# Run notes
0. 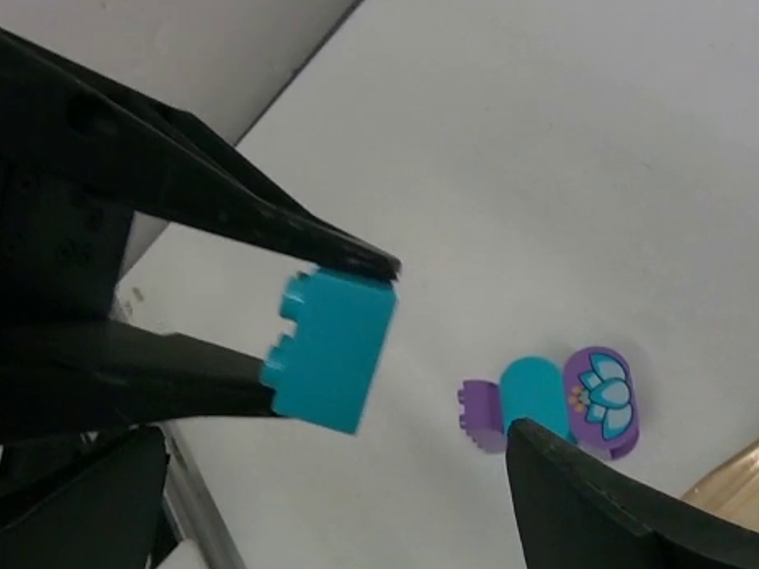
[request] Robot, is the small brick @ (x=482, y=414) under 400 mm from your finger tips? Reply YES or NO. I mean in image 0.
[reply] YES
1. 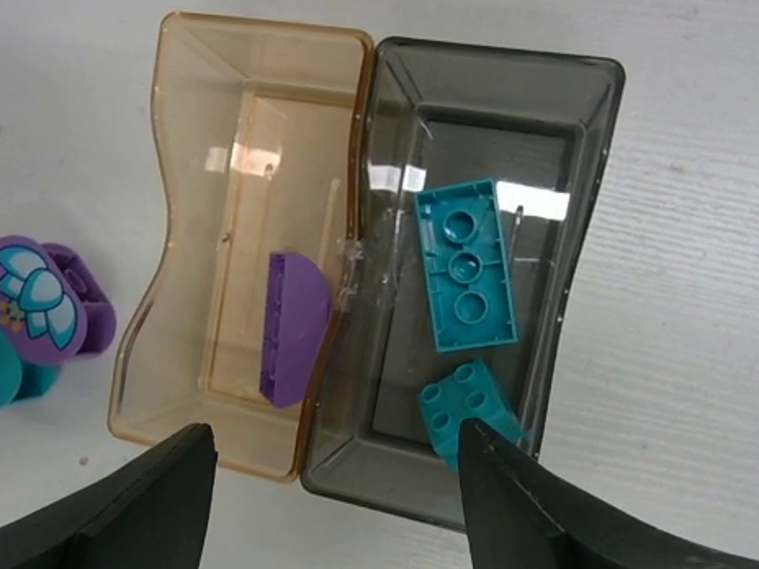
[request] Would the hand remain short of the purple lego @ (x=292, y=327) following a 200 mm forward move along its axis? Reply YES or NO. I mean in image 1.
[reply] NO
